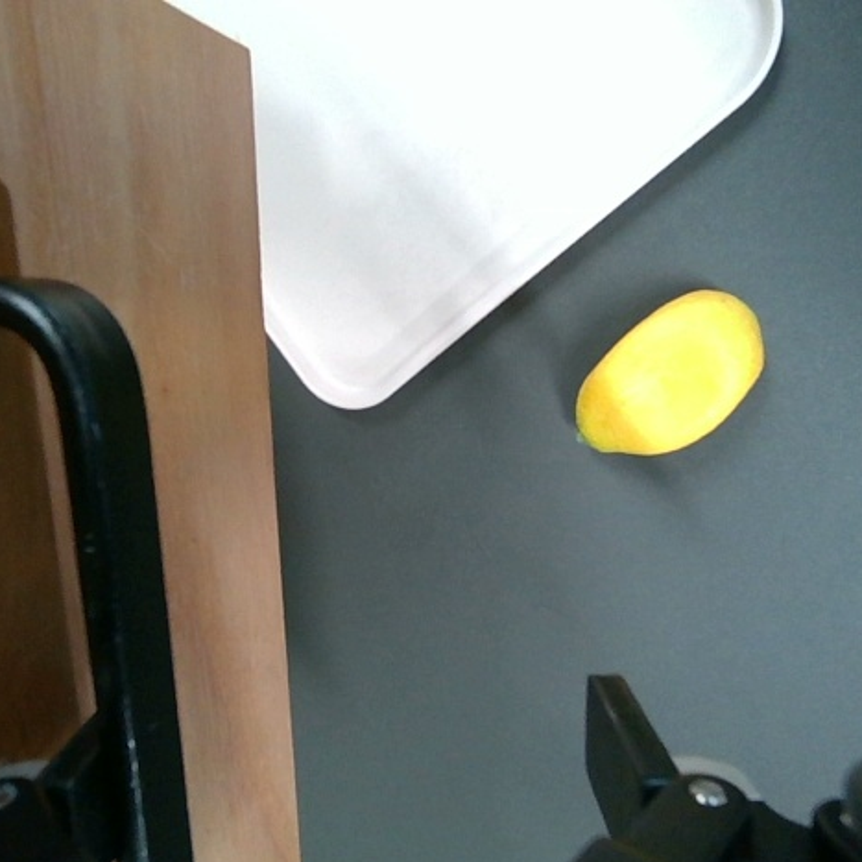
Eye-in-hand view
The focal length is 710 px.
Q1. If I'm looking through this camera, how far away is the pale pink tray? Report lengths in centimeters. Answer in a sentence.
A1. The distance from the camera to the pale pink tray is 32.9 cm.

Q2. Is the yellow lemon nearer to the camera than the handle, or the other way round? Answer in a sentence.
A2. Of the two, the handle and the yellow lemon, the one nearest the camera is the handle.

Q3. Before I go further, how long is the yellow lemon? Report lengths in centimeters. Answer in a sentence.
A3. Measured along its longest side, the yellow lemon is about 8.3 cm.

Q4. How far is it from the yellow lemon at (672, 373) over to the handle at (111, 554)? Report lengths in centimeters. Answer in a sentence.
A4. The 3D distance between the yellow lemon and the handle comes to 24.1 cm.

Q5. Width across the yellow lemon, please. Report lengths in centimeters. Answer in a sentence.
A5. The true width of the yellow lemon is 5.4 cm.

